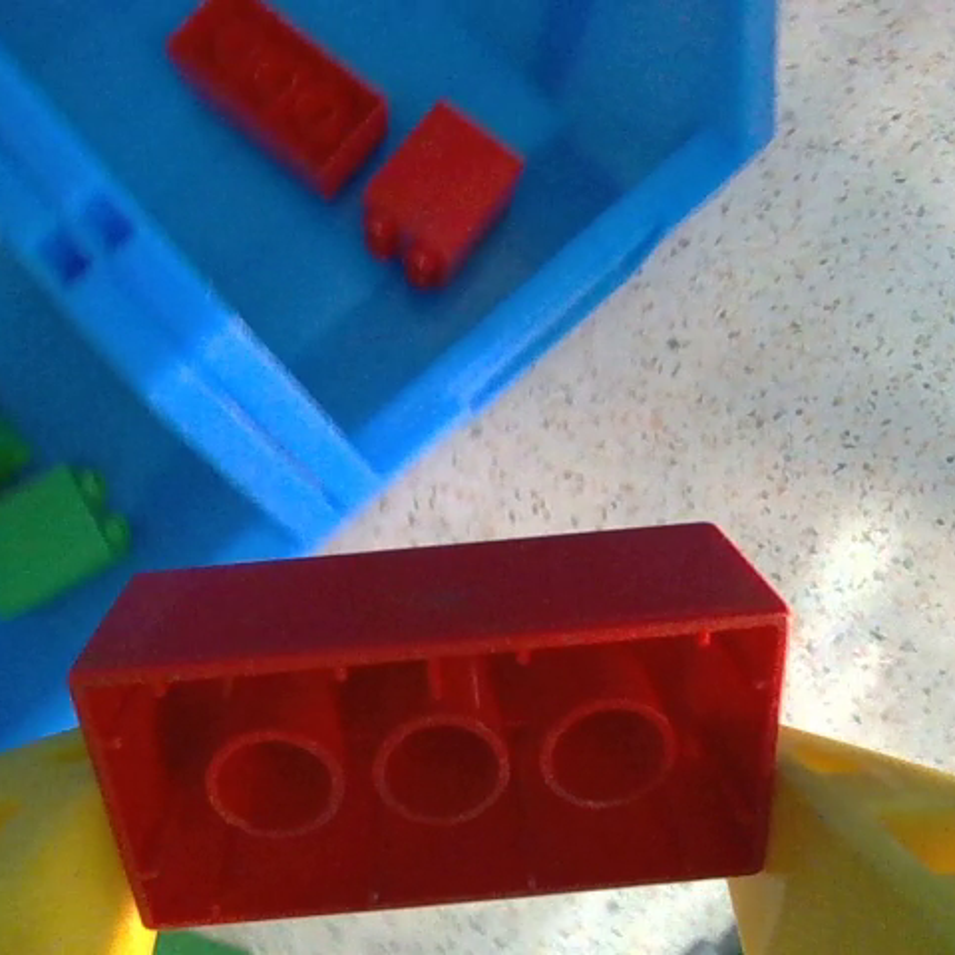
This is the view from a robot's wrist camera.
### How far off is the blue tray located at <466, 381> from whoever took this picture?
I'd say 0.199 metres.

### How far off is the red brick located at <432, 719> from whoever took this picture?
I'd say 0.071 metres.

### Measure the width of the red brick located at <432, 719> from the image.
0.036 metres wide.

